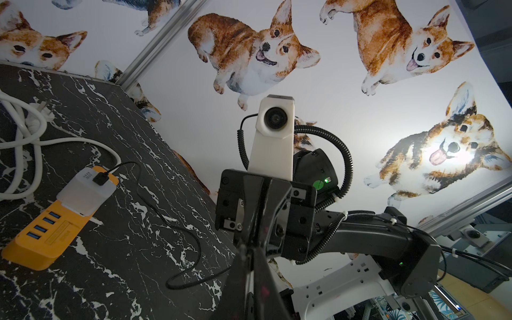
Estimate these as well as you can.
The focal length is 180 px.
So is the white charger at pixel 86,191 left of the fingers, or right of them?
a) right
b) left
b
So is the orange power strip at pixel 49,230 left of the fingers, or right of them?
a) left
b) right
a
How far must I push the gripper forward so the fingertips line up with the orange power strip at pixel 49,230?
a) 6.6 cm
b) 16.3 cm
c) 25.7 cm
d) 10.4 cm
d
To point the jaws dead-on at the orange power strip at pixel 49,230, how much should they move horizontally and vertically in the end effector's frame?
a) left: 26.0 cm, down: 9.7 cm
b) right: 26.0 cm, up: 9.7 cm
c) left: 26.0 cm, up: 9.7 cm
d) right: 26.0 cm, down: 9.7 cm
a
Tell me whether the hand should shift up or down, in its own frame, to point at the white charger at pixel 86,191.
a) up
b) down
b
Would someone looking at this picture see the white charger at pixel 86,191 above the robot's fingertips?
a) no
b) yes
b
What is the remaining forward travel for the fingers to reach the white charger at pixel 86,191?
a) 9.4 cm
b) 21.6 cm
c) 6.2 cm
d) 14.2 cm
d
